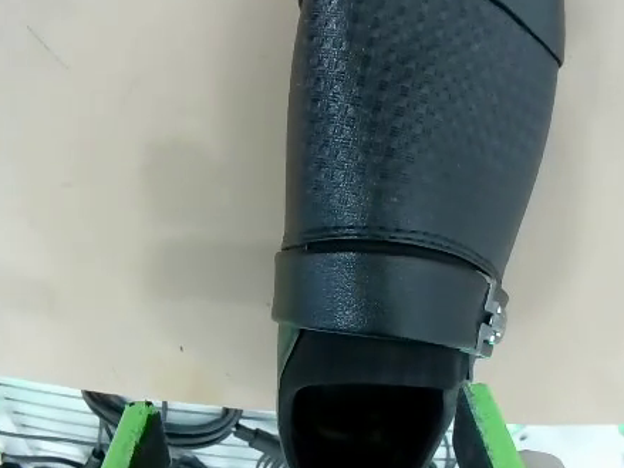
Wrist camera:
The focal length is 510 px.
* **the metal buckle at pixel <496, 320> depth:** 15 centimetres
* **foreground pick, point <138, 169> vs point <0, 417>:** point <138, 169>
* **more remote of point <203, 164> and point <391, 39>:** point <203, 164>
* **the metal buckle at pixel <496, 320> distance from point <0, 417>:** 68 centimetres
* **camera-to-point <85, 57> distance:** 18 centimetres
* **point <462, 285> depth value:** 13 centimetres
